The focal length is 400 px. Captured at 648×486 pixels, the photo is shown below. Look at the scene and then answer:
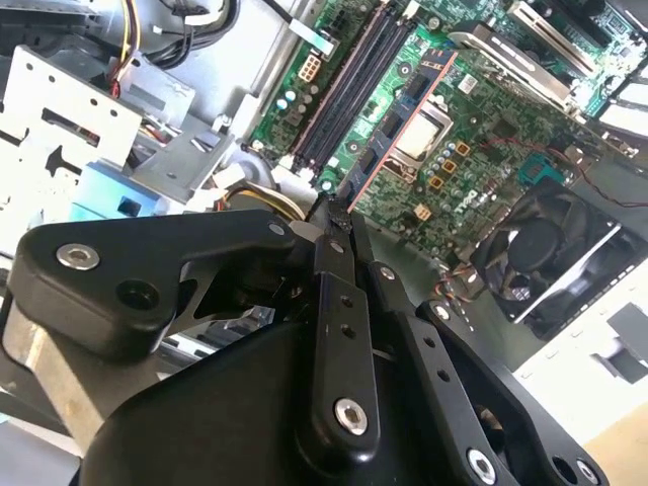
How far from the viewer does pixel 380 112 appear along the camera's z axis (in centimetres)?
34.3

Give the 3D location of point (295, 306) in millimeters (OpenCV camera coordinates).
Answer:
(-7, 17, 108)

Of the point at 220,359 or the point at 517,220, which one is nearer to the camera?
the point at 220,359

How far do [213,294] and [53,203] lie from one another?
0.177 metres

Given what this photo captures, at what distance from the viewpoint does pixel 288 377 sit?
0.074m

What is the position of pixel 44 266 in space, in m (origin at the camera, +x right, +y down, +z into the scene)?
(-0.045, 0.004, 0.064)

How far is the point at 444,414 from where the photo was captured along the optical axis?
69mm

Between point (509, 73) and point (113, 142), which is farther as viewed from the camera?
point (509, 73)

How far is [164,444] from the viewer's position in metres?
0.053

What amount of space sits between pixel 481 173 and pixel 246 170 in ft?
0.719

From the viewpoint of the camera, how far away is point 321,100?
32.5 cm

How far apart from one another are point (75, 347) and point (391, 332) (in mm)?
64

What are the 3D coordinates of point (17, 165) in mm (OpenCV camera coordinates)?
(-164, -41, 213)

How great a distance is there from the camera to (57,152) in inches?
8.20

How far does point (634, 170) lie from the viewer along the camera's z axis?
287 mm

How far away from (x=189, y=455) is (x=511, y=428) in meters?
0.067

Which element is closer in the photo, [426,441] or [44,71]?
[426,441]

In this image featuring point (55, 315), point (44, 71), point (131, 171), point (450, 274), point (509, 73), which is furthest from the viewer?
point (450, 274)

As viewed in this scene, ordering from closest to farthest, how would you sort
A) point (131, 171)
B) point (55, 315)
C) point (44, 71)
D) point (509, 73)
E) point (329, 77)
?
point (55, 315) → point (44, 71) → point (131, 171) → point (509, 73) → point (329, 77)

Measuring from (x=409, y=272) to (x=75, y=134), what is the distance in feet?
1.060

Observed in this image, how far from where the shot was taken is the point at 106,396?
0.200 feet

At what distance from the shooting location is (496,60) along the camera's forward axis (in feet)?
0.853

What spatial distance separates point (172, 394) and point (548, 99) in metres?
0.302
